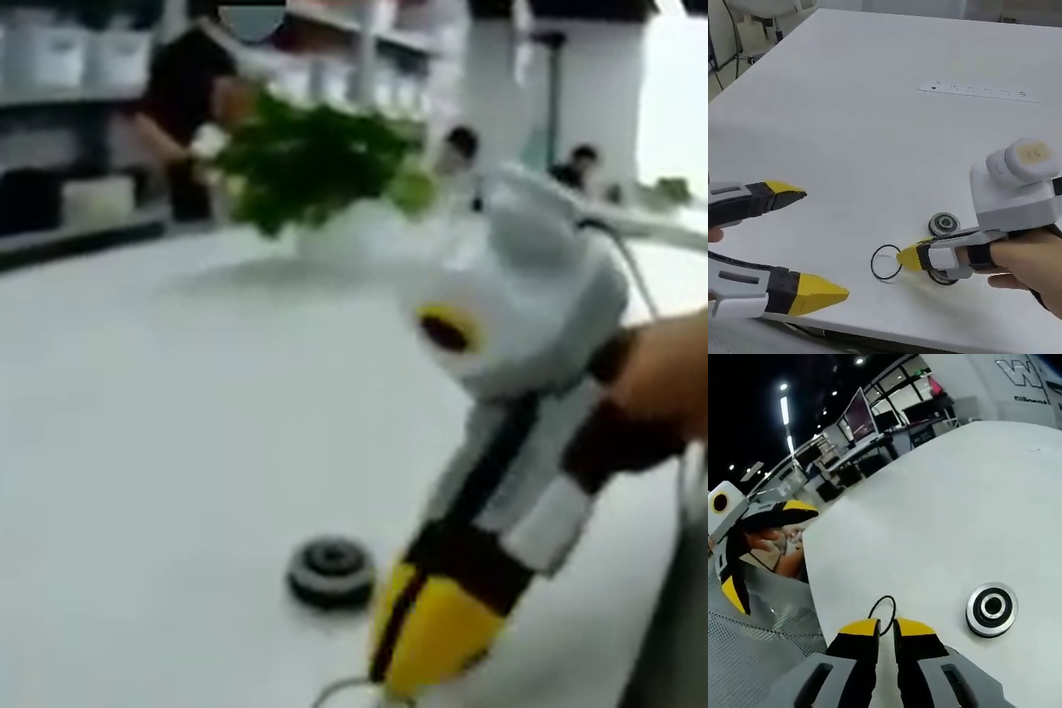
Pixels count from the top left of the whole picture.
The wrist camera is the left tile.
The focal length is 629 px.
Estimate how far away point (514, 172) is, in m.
0.21
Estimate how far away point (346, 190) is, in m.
0.88
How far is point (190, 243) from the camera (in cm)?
132.4
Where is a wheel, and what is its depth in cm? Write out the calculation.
Pixel: (331, 573)
Endpoints: (287, 573), (372, 573)
Size in the image = 372 - 287 = 85 px
Physical size: about 4.0 cm
Distance = focal length * physical size / size in the image = 629 * 4.0 / 85 = 29.6 cm
